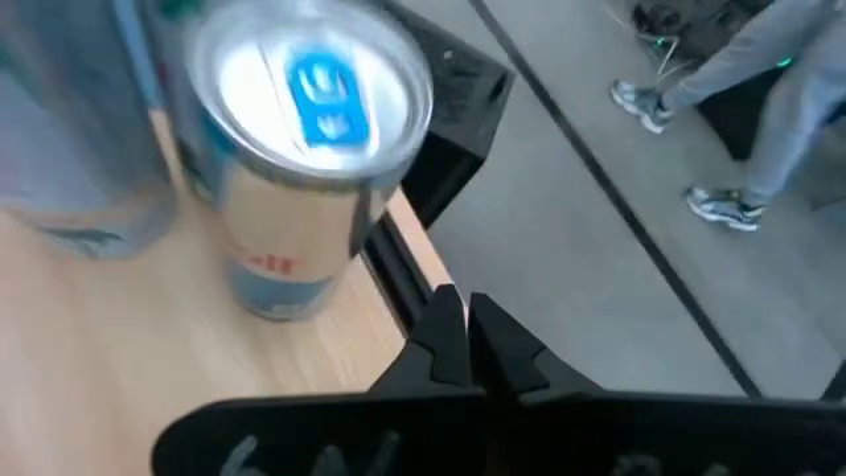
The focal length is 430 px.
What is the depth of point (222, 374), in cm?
18.0
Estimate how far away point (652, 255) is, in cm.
152.6
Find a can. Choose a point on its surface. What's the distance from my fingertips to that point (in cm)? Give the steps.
Where the fingertips would meet: at (468, 312), depth: about 10.9 cm
Can: at (309, 73), depth: about 9.5 cm
Forward = object depth - fingertip depth = 9.5 - 10.9 = -1.4 cm
Right of the fingertips: about -3.7 cm
Down from the fingertips: about -5.6 cm
Distance = sqrt(forward^2 + right^2 + down^2) = sqrt((-1.4)^2 + (-3.7)^2 + (-5.6)^2) = 6.9 cm
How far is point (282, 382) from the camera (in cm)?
18.7
